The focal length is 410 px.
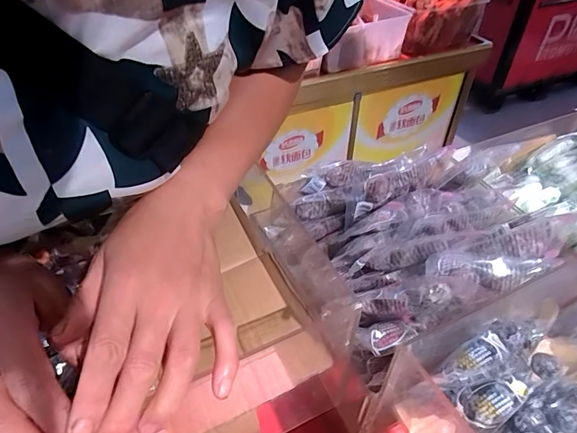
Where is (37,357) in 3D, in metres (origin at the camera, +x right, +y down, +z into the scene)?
(-0.135, 0.076, 0.223)

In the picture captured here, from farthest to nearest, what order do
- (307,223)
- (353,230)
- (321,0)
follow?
(307,223) → (353,230) → (321,0)

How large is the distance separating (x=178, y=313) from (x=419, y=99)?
1356 millimetres

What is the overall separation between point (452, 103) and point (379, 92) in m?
0.37

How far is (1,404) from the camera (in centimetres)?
20.9

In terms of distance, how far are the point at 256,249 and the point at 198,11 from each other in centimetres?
25.9

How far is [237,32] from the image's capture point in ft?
0.86

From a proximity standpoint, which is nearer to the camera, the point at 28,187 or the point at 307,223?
the point at 28,187

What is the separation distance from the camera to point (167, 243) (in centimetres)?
27.4

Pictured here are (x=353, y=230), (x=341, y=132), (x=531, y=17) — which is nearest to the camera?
(x=353, y=230)

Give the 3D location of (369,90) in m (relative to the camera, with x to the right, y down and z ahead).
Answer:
(0.260, -0.402, 1.319)

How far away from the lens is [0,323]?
0.22 metres

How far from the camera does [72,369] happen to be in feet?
0.84

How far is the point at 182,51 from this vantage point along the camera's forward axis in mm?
232

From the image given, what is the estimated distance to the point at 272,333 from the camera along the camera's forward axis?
375 millimetres

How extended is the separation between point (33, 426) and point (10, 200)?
0.12 m

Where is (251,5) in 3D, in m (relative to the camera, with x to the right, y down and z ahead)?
(-0.022, -0.127, 0.249)

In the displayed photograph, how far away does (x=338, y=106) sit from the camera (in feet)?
4.21

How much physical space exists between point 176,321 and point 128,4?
0.567 feet

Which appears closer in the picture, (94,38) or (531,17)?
(94,38)

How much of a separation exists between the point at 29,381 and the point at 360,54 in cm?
119.1

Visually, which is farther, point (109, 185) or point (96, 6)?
point (109, 185)

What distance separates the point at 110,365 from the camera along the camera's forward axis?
222mm
